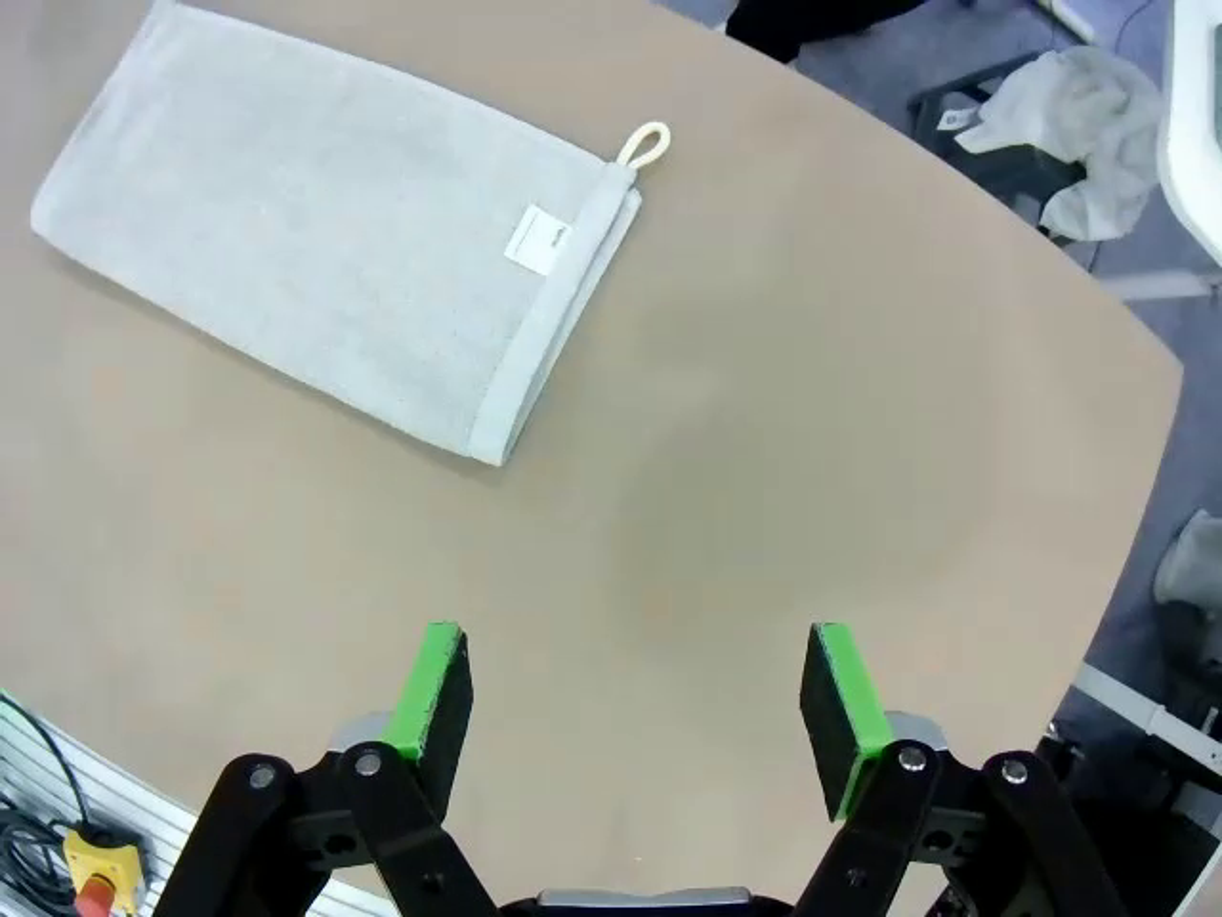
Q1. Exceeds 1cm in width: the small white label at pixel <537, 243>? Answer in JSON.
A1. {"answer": true}

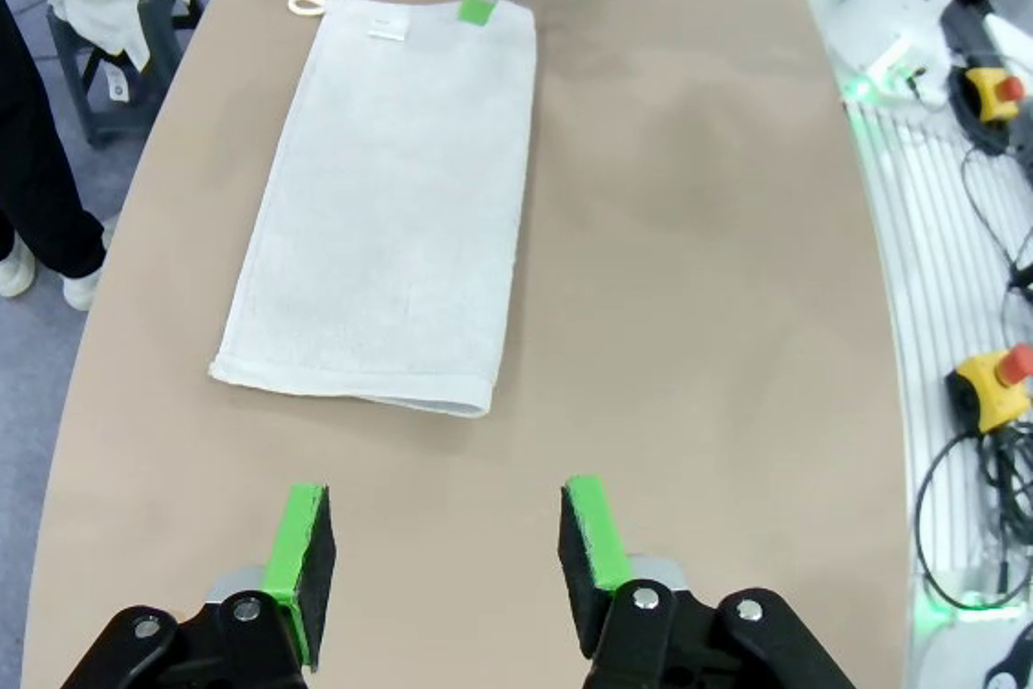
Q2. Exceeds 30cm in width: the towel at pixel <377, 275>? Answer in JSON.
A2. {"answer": false}

